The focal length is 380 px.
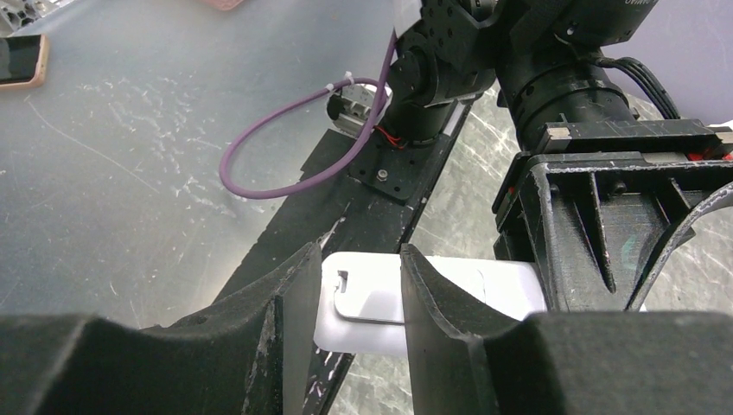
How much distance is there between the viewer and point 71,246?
1.050 feet

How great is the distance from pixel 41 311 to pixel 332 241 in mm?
237

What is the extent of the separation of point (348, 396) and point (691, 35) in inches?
24.00

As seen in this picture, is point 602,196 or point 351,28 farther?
point 351,28

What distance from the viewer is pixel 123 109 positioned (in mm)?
399

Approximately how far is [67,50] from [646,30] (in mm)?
733

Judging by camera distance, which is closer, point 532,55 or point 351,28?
point 532,55

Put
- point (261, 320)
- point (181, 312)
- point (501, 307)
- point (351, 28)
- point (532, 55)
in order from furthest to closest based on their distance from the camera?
1. point (351, 28)
2. point (181, 312)
3. point (532, 55)
4. point (501, 307)
5. point (261, 320)

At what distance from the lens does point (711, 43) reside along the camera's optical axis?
488 millimetres

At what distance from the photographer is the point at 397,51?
0.343 metres

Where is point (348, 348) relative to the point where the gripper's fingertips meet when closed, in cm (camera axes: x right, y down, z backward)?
(-0.5, 4.1, -0.8)

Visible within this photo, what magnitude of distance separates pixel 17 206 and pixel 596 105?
18.01 inches

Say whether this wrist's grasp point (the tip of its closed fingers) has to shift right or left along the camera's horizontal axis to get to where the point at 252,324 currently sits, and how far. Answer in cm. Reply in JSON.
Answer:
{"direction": "left", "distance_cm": 1.8}

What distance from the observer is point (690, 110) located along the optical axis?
0.557 metres

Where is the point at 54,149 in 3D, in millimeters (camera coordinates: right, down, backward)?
(-313, -56, -364)

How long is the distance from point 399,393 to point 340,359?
56mm

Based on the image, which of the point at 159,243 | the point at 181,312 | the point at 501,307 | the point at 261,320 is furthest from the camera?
the point at 159,243

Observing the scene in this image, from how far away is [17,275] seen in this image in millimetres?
303

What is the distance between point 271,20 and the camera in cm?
50.5

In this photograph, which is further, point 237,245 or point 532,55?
point 237,245

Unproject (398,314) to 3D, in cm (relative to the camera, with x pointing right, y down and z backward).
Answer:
(1.0, 4.4, -15.4)

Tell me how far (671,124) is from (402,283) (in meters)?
0.145

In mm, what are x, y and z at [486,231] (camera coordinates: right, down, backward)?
(118, 27, -392)

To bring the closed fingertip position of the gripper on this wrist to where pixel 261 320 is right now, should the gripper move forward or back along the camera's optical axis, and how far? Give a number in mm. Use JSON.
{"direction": "back", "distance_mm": 73}

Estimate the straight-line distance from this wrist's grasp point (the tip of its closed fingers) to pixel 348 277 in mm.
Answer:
16

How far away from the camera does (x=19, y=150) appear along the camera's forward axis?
35.9 centimetres

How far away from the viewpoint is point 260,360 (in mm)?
72
